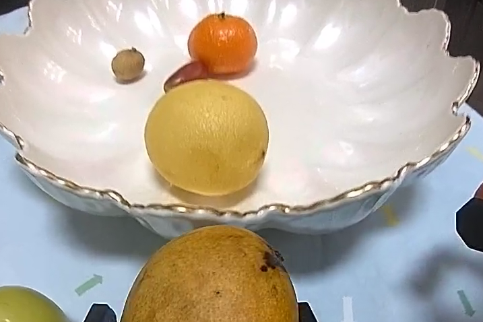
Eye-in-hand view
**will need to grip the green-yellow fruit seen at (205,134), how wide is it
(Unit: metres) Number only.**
0.057

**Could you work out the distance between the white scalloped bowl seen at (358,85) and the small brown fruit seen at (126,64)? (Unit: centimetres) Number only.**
15.9

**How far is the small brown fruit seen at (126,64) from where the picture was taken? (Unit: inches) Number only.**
10.5

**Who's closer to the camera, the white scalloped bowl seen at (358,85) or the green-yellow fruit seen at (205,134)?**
green-yellow fruit

